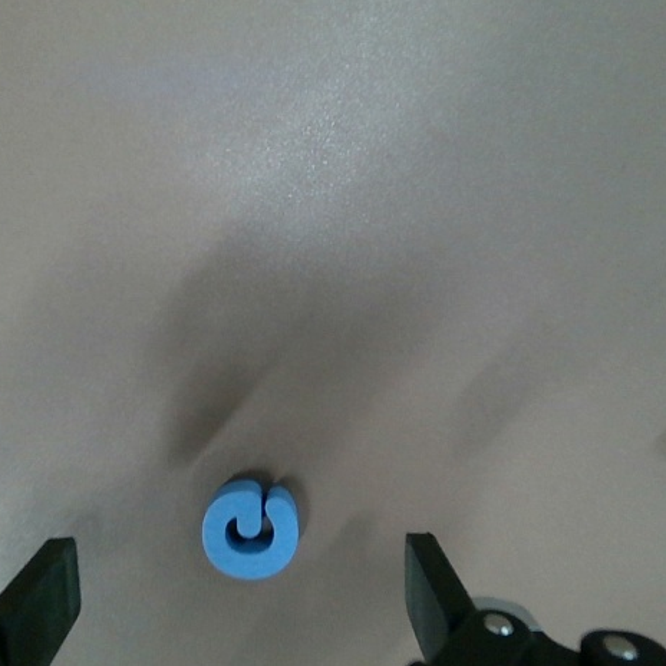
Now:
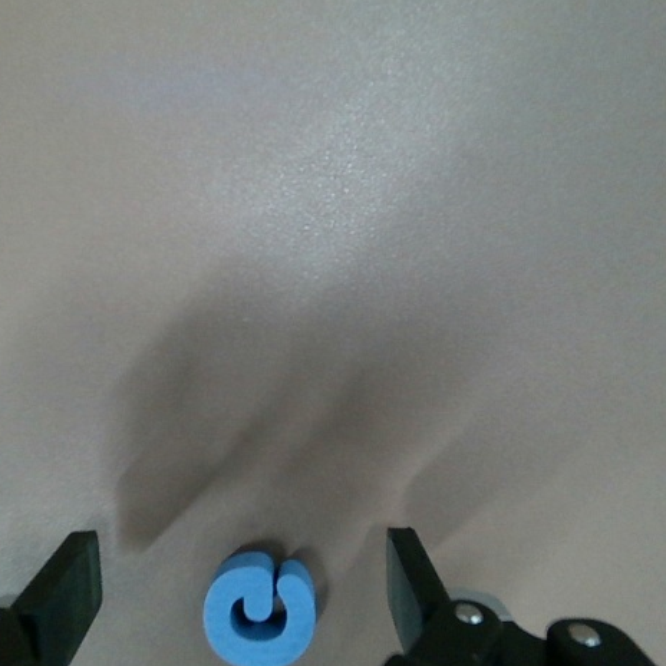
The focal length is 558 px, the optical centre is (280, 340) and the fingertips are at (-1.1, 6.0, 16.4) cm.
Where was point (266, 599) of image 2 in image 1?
[256, 519]
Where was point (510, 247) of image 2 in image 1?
[467, 214]
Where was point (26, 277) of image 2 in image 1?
[38, 240]
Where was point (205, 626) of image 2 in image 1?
[204, 543]
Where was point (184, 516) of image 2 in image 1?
[185, 449]
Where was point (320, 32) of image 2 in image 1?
[302, 18]
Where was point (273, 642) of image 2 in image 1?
[262, 555]
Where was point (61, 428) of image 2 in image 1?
[73, 376]
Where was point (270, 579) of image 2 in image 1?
[259, 501]
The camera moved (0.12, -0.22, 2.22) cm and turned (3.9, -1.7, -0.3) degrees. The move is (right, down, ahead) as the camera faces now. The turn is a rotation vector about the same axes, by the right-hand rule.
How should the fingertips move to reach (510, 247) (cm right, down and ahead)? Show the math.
Same point in image 1: (467, 214)
Lens distortion: small
Without the rotation = (467, 214) rotated by (-3.9, 1.7, 0.3) degrees = (484, 253)
Shift in x = 484 − 510 = -26 px
Pixels from centre = 484 − 280 = 204 px
Depth = (focal length × move right − pixels from centre × move ahead) / shift = (558 × 0.12 − 204 × 2.22) / (-26) = (66.96 − 452.88) / (-26) = -385.92 / (-26) = 14.8 cm
Right of the camera = (x − centre x) × depth / focal length = (510 − 280) × 14.8 / 558 = 6.1 cm
Down from the camera = (y − centre y) × depth / focal length = (247 − 340) × 14.8 / 558 = -2.5 cm
Offset = (right, down, depth) − fingertips = (6.1, -2.5, 14.8) − (-1.1, 6.0, 16.4) = (7.2, -8.5, -1.6) cm
Between the fingers? no
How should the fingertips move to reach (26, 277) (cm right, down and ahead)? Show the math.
Same point in image 1: (38, 240)
Lens distortion: small
Without the rotation = (38, 240) rotated by (-3.9, 1.7, 0.3) degrees = (60, 279)
Shift in x = 60 − 26 = 34 px
Pixels from centre = 60 − 280 = -220 px
Depth = (focal length × move right − pixels from centre × move ahead) / shift = (558 × 0.12 − (-220) × 2.22) / 34 = (66.96 − (-488.4)) / 34 = 555.36 / 34 = 16.3 cm
Right of the camera = (x − centre x) × depth / focal length = (26 − 280) × 16.3 / 558 = -7.4 cm
Down from the camera = (y − centre y) × depth / focal length = (277 − 340) × 16.3 / 558 = -1.8 cm
Offset = (right, down, depth) − fingertips = (-7.4, -1.8, 16.3) − (-1.1, 6.0, 16.4) = (-6.3, -7.8, -0.1) cm
Between the fingers? no
